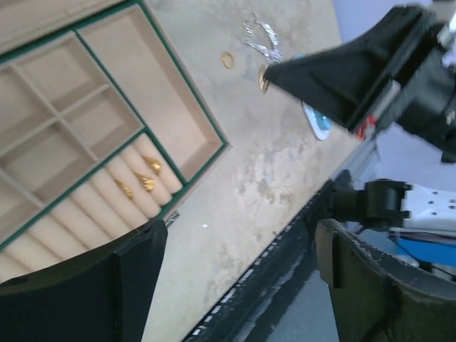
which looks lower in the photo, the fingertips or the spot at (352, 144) the fingertips
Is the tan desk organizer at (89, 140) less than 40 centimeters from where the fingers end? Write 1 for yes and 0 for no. 1
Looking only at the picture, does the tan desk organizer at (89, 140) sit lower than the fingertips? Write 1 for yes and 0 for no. 0
